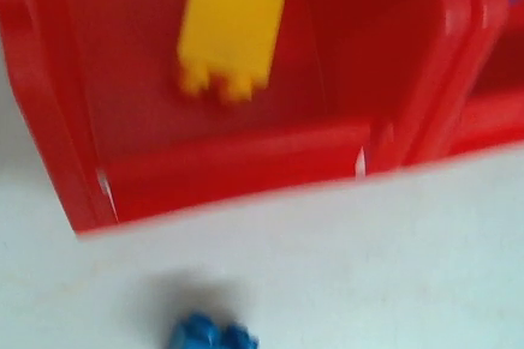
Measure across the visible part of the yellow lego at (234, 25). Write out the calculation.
True size ≈ 3.2 cm
Edges: (185, 16), (277, 34)
Apparent size = √((277 − 185)² + (34 − 16)²) = 94 px
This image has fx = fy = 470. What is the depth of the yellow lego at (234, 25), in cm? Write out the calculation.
Distance = focal length × true size ÷ apparent size = 470 × 3.2 ÷ 94 = 16.0 cm
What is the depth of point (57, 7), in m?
0.155
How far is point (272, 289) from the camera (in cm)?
20.3
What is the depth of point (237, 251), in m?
0.199
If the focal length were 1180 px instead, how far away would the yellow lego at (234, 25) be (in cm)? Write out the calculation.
Distance = focal length × true size ÷ apparent size = 1180 × 3.2 ÷ 94 = 40.2 cm
